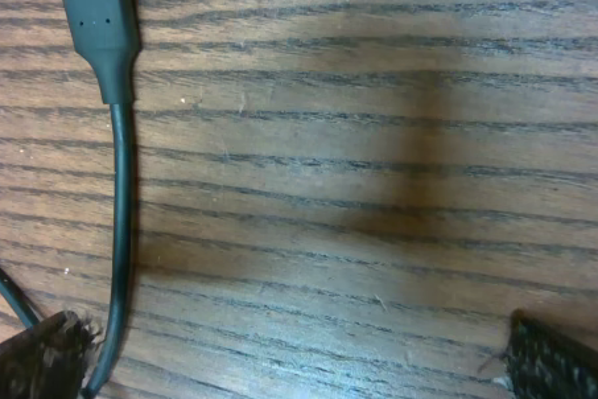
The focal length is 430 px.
Q: In the image from the wrist camera, what shift lines the gripper up on the plug?
A: 4.7 centimetres left and 6.2 centimetres up
Q: would 5 centimetres of forward travel leave the gripper short of the plug
Write 1 for yes and 0 for no.
A: 0
